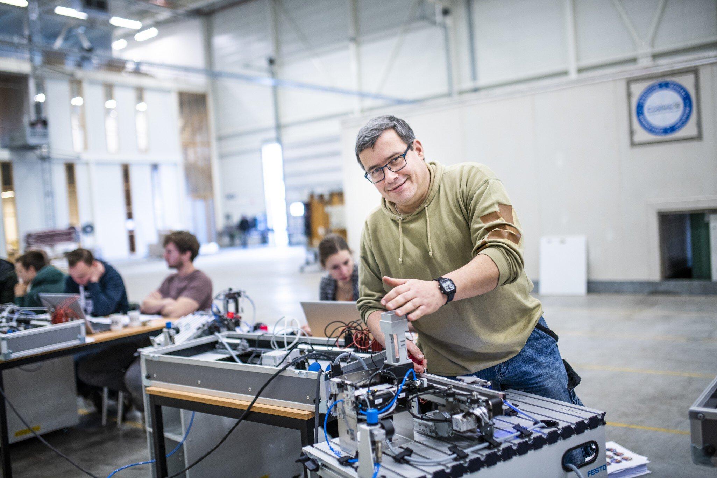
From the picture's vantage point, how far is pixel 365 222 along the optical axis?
1.67m

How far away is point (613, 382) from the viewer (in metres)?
3.49

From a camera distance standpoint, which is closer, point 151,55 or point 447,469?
point 447,469

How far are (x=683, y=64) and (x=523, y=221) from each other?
243cm

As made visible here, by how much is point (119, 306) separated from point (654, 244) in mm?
5562

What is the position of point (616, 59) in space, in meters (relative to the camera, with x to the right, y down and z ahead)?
(4.43, -3.08, 9.29)

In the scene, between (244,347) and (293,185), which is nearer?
(244,347)

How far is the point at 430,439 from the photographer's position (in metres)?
1.25

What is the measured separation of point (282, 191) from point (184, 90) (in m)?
4.62

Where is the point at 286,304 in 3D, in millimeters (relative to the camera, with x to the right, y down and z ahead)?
(-909, 827, 6844)

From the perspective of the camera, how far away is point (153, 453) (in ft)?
7.27

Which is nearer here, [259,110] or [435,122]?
[435,122]

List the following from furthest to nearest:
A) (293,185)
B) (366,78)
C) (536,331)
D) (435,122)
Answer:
1. (293,185)
2. (366,78)
3. (435,122)
4. (536,331)

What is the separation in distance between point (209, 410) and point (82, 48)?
11601mm

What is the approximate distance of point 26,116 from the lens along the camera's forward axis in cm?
1214

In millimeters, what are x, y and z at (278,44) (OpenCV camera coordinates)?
(-2158, -5237, 14555)

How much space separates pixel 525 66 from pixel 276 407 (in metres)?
10.0

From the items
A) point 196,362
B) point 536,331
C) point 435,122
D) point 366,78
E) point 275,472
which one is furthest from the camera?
point 366,78

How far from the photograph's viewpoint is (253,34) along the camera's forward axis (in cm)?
1507

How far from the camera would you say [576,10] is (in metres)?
9.54

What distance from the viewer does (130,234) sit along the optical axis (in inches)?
632

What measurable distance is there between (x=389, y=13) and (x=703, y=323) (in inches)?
380

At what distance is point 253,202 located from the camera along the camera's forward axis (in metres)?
17.0
